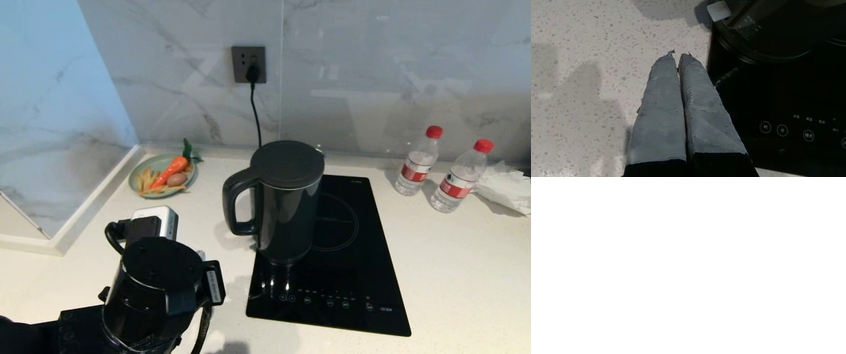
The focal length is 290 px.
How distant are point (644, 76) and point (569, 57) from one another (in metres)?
0.082

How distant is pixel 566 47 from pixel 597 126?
9.1 cm

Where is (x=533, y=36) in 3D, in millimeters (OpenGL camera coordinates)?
(-163, 55, -280)

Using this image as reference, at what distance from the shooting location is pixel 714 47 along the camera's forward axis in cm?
32.5

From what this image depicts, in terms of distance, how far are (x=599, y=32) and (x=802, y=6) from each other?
19.8 centimetres

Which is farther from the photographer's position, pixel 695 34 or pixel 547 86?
pixel 695 34

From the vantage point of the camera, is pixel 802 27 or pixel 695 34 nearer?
pixel 802 27

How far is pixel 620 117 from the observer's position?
28.5 cm

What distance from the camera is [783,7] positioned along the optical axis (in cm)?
23.6

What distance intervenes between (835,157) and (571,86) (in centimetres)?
28.2

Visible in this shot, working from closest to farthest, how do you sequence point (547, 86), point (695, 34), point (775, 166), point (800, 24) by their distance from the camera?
1. point (800, 24)
2. point (547, 86)
3. point (775, 166)
4. point (695, 34)

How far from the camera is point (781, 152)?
0.989 ft

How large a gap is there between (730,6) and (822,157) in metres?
0.183

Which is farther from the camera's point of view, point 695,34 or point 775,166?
point 695,34

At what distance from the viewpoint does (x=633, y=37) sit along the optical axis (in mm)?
309

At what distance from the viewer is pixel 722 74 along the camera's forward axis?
1.045 ft

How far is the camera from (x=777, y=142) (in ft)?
1.003

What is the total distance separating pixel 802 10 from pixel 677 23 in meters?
0.139

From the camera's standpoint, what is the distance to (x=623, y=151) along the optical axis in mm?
279

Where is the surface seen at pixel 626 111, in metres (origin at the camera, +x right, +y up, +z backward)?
(-0.064, -0.024, -0.288)

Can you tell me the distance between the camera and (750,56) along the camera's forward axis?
1.049 ft

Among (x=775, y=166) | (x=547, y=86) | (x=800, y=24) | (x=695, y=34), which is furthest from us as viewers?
(x=695, y=34)

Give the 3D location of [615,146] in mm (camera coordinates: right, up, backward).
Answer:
(-73, -58, -278)
